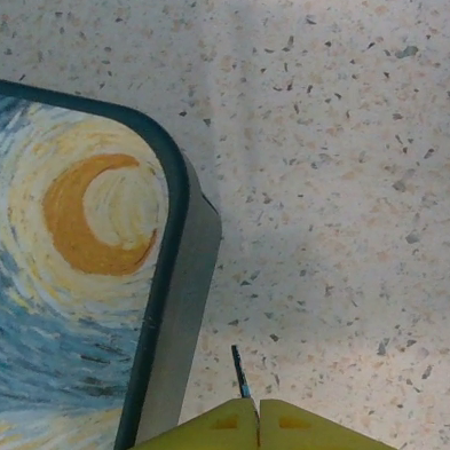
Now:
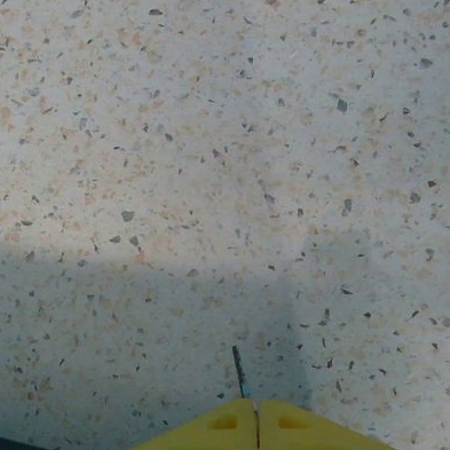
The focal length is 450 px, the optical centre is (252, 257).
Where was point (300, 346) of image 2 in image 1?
[263, 69]
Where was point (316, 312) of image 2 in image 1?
[281, 38]
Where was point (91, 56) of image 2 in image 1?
out of view
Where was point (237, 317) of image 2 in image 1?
[205, 40]
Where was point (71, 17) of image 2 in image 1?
out of view
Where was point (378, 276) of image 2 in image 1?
[341, 9]
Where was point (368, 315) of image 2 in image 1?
[328, 44]
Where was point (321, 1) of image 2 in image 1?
out of view
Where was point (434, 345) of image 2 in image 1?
[386, 74]
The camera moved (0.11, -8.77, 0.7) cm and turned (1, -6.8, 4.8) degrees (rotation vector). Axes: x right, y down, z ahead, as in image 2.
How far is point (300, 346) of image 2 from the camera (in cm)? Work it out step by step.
In image 1: (263, 69)
Lens distortion: small
Without the rotation = (263, 69) rotated by (-1, 6.8, -4.8) degrees = (301, 74)
Disparity in y = 74 − 346 = -272 px
Pixels from centre = 74 − 257 = -183 px
Depth = (focal length × move down − pixels from centre × move ahead) ÷ disparity = (450 × (-8.77) − (-183) × 0.7) ÷ (-272) = (-3946.5 − (-128.1)) ÷ (-272) = -3818.4 ÷ (-272) = 14.0 cm
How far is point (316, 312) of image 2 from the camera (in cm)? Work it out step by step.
In image 1: (281, 38)
Lens distortion: small
Without the rotation = (281, 38) rotated by (-1, 6.8, -4.8) degrees = (316, 41)
Disparity in y = 41 − 312 = -271 px
Pixels from centre = 41 − 257 = -216 px
Depth = (focal length × move down − pixels from centre × move ahead) ÷ disparity = (450 × (-8.77) − (-216) × 0.7) ÷ (-271) = (-3946.5 − (-151.2)) ÷ (-271) = -3795.3 ÷ (-271) = 14.0 cm
